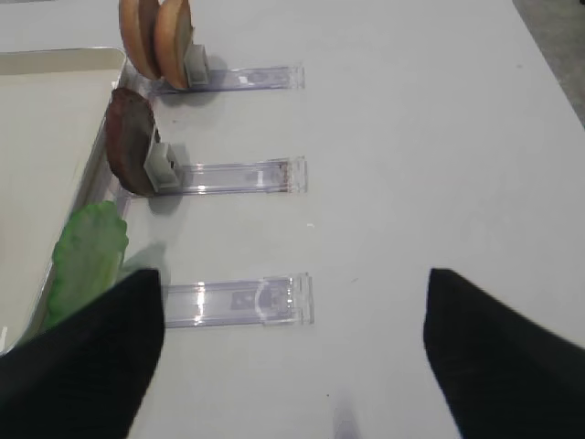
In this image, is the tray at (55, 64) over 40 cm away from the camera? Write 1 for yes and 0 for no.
1
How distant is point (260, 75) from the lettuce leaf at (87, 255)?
Around 31 cm
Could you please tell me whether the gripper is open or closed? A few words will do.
It is open
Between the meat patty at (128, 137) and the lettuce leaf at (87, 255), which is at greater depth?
The meat patty
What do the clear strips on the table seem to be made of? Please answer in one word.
Plastic
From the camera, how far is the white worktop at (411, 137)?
Around 44 cm
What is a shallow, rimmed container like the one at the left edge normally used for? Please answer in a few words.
Holding or carrying items
